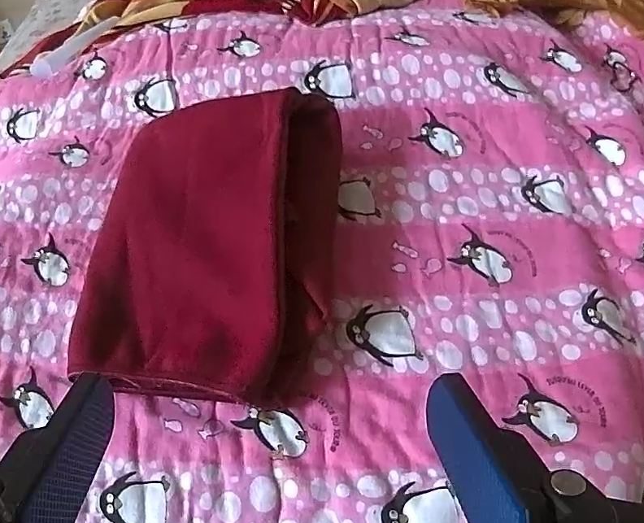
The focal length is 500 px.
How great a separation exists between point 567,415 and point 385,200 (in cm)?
23.8

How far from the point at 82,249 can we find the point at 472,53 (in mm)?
446

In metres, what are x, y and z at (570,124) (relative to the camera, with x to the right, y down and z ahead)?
(0.268, -0.141, 0.478)

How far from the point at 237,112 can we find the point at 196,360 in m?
0.213

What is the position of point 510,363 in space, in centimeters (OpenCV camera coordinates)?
(13.9, 7.4, 34.7)

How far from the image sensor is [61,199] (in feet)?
1.461

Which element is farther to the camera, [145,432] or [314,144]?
[314,144]

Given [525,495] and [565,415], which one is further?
[565,415]

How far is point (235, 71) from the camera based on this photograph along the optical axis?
0.509 metres

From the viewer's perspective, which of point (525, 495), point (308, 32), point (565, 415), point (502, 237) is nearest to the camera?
point (525, 495)

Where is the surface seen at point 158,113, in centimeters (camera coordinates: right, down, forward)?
(-17.4, -16.1, 50.9)

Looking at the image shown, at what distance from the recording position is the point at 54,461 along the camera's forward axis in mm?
83

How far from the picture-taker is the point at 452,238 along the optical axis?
414 millimetres

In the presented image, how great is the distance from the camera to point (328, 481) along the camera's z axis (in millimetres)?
306

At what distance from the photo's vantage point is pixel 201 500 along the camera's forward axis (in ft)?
0.985

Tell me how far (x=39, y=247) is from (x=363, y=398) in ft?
1.042

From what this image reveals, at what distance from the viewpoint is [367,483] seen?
30.1 cm

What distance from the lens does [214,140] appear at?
0.408 meters

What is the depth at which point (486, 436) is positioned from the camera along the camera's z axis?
100 millimetres

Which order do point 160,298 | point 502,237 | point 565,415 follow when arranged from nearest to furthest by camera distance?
point 565,415 < point 160,298 < point 502,237

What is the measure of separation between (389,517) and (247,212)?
0.236 metres

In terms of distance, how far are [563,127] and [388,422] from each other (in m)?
0.343

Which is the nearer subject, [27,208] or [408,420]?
[408,420]
